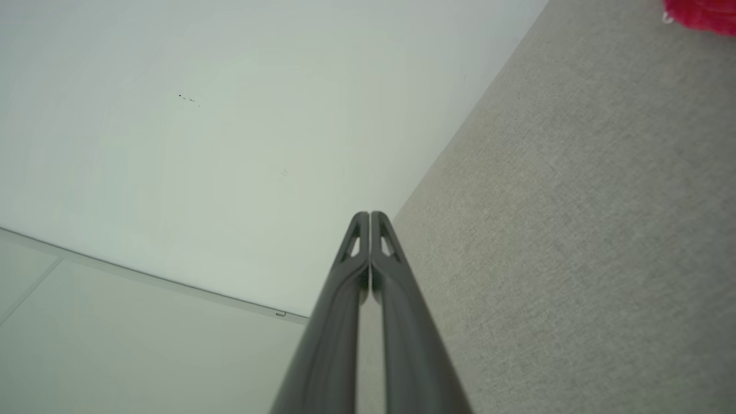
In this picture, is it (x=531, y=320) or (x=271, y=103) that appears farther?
(x=271, y=103)

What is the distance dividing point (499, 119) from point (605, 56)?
11.3 centimetres

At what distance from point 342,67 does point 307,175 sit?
0.909 feet

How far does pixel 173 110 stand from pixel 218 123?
0.091m

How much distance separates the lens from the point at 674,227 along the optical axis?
0.135 meters

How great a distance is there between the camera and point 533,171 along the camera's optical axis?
0.768 ft

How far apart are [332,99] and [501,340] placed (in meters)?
0.549

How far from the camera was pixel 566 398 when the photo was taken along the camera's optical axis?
156 millimetres

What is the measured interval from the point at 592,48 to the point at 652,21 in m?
0.045

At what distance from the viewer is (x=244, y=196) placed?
78.4 cm

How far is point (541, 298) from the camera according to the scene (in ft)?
0.617

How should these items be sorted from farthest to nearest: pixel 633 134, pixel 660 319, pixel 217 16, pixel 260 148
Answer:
pixel 260 148, pixel 217 16, pixel 633 134, pixel 660 319

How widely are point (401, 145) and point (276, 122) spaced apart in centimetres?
29.1

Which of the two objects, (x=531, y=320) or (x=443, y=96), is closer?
(x=531, y=320)

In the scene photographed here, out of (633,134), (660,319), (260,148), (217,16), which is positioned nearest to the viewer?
(660,319)

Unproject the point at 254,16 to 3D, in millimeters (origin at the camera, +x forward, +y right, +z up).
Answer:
(529, -214, 358)

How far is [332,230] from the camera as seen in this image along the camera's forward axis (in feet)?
2.748

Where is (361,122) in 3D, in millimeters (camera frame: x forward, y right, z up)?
(634, -11, 184)

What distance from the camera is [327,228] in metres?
0.833

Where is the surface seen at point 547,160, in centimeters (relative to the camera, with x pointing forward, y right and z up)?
(22.4, 14.5, 3.5)

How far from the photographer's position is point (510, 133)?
0.284 m

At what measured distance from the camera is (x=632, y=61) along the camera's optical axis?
0.184 meters

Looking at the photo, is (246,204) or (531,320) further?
(246,204)
